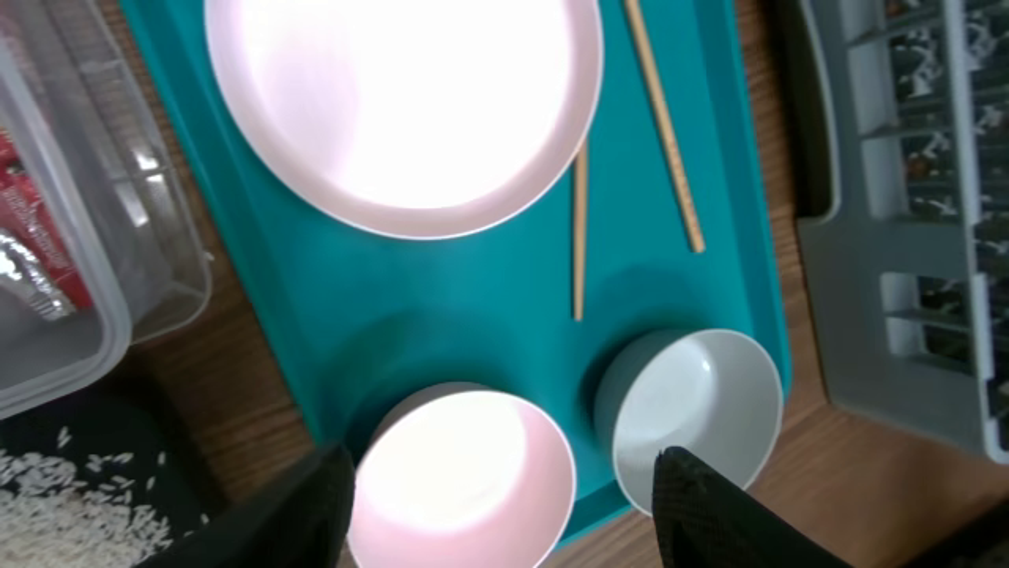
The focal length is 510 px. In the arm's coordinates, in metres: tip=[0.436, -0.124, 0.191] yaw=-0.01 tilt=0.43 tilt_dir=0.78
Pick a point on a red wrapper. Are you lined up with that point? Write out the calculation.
Red wrapper: pixel (26, 220)
Spot straight below the gripper: (392, 294)
Offset right in the picture ≈ -0.138 m
Offset up in the picture ≈ 0.041 m
Picture right, in the arm's axes = (cos(yaw), sin(yaw)) = (cos(-0.01), sin(-0.01)) = (1.000, -0.010)
Picture up, in the arm's axes = (-sin(yaw), cos(yaw)) = (0.010, 1.000)
Move = offset right * picture right + offset up * picture up = -0.138 * (1.000, -0.010) + 0.041 * (0.010, 1.000) = (-0.138, 0.042) m
Target = tip + move = (0.436, -0.124) + (-0.138, 0.042) = (0.298, -0.082) m
Length of the move = sqrt((-0.138)^2 + 0.042^2) = 0.144 m
Lined up (within 0.02 m)? 0.144 >= 0.02, so no
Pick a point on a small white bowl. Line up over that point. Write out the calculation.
Small white bowl: pixel (688, 395)
Spot straight below the gripper: (392, 294)
Offset right in the picture ≈ 0.195 m
Offset up in the picture ≈ -0.078 m
Picture right, in the arm's axes = (cos(yaw), sin(yaw)) = (cos(-0.01), sin(-0.01)) = (1.000, -0.010)
Picture up, in the arm's axes = (-sin(yaw), cos(yaw)) = (0.010, 1.000)
Move = offset right * picture right + offset up * picture up = 0.195 * (1.000, -0.010) + (-0.078) * (0.010, 1.000) = (0.194, -0.080) m
Target = tip + move = (0.436, -0.124) + (0.194, -0.080) = (0.630, -0.204) m
Length of the move = sqrt(0.194^2 + (-0.080)^2) = 0.210 m
Lined up already (within 0.02 m)? 0.210 >= 0.02, so no
